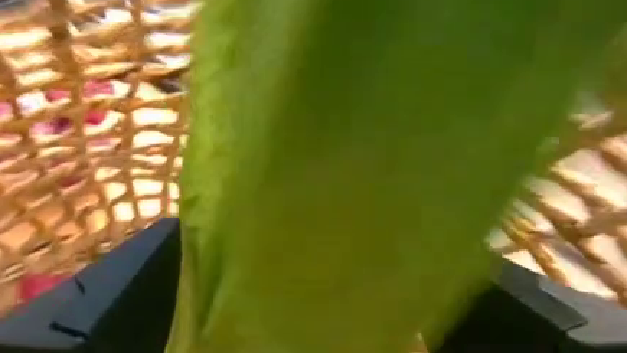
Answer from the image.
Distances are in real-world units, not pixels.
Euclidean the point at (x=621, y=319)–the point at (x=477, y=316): 0.020 meters
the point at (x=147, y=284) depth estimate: 0.077 meters
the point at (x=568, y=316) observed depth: 0.067 meters
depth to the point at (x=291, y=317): 0.081 meters
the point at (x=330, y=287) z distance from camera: 0.076 meters
